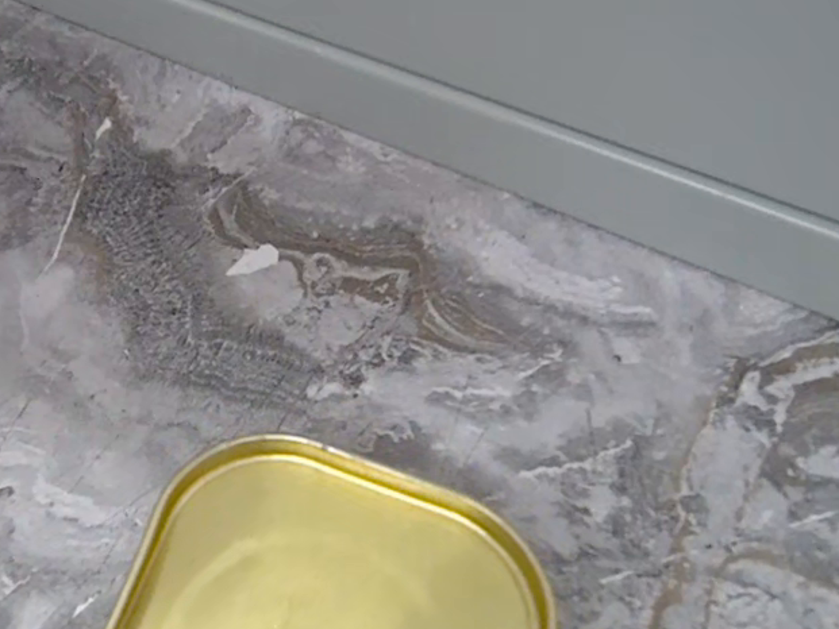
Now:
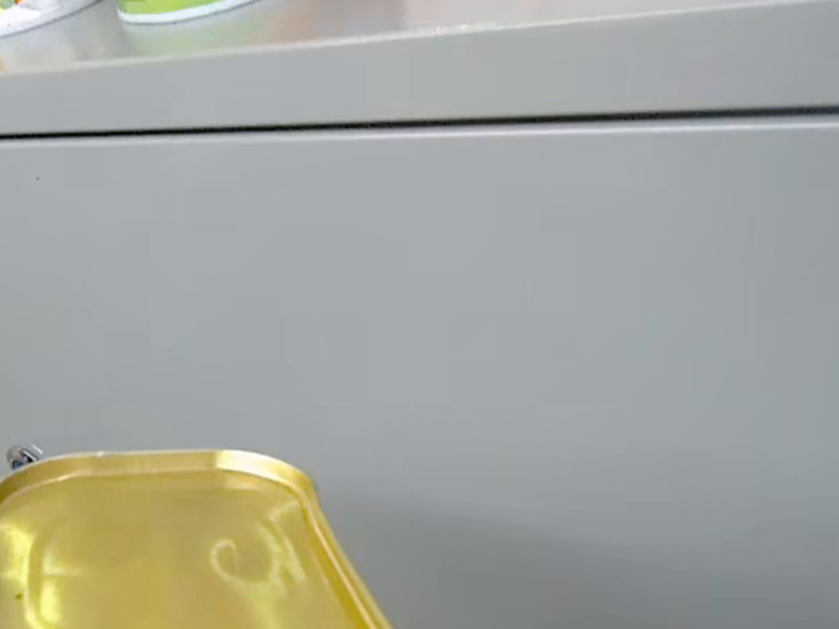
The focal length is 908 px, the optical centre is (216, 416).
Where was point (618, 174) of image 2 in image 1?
out of view
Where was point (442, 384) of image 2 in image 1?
out of view
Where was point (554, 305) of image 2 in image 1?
out of view
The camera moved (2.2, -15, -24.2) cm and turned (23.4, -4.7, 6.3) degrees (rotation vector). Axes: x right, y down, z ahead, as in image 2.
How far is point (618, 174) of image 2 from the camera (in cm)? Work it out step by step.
In image 1: out of view, so can't triangulate
Depth by eye ≈ 20.1 cm
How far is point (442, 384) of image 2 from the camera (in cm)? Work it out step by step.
In image 1: out of view, so can't triangulate
Depth by eye ≈ 26.4 cm
